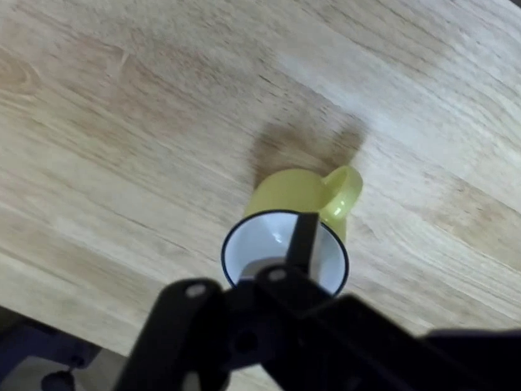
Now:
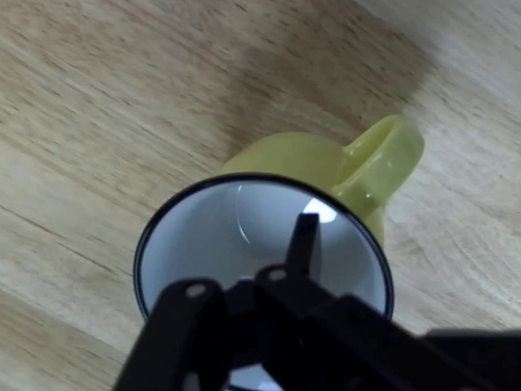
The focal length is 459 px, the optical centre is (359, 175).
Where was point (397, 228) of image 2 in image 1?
[356, 218]
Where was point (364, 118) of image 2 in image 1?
[334, 159]
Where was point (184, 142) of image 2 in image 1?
[228, 174]
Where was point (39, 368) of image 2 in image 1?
[138, 308]
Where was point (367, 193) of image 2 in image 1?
[335, 212]
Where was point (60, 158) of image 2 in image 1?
[153, 185]
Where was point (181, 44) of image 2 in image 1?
[225, 121]
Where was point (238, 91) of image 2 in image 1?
[259, 145]
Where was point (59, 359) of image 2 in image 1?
[151, 302]
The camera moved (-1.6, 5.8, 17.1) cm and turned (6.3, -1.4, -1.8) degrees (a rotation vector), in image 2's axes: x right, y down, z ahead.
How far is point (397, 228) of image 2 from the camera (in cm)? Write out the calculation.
In image 1: (356, 218)
Lens distortion: small
Without the rotation = (356, 218) rotated by (-6.3, 1.4, 1.8) degrees = (365, 270)
Disparity in y = 270 - 228 = 42 px
Pixels from centre = 270 - 175 = 95 px
Depth = (focal length * move down - pixels from centre * move ahead) / disparity = (459 * 5.8 - 95 * 17.1) / 42 = (2662.2 - 1624.5) / 42 = 1037.7 / 42 = 24.7 cm
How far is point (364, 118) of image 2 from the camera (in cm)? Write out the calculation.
In image 1: (334, 159)
Lens distortion: small
Without the rotation = (334, 159) rotated by (-6.3, 1.4, 1.8) degrees = (345, 209)
Disparity in y = 209 - 118 = 91 px
Pixels from centre = 209 - 175 = 34 px
Depth = (focal length * move down - pixels from centre * move ahead) / disparity = (459 * 5.8 - 34 * 17.1) / 91 = (2662.2 - 581.4) / 91 = 2080.8 / 91 = 22.9 cm
